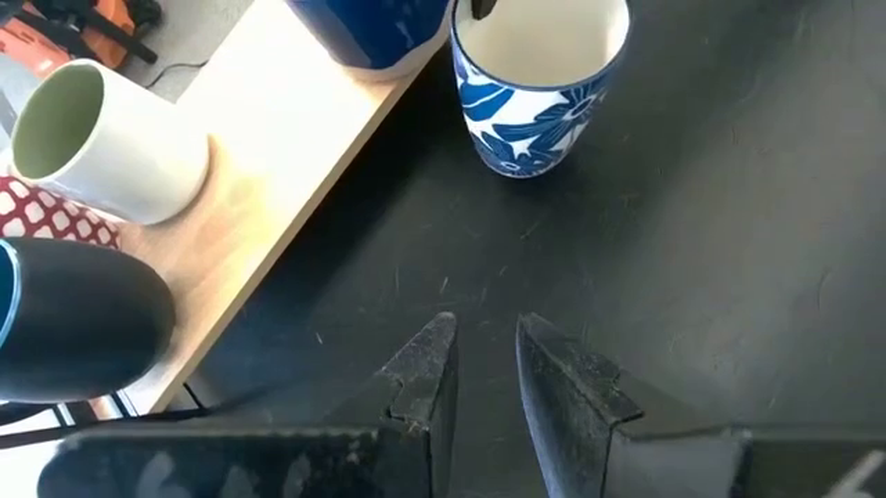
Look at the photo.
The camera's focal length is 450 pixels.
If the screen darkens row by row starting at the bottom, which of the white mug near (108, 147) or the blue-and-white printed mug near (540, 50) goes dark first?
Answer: the white mug
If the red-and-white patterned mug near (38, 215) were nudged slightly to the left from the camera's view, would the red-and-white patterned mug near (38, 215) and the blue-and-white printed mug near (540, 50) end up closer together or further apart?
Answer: further apart
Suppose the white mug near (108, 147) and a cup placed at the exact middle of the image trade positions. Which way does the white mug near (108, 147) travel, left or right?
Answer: right
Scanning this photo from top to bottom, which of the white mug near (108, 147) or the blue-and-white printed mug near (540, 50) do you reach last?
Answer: the white mug
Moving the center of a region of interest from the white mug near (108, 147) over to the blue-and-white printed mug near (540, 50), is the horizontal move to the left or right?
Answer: right
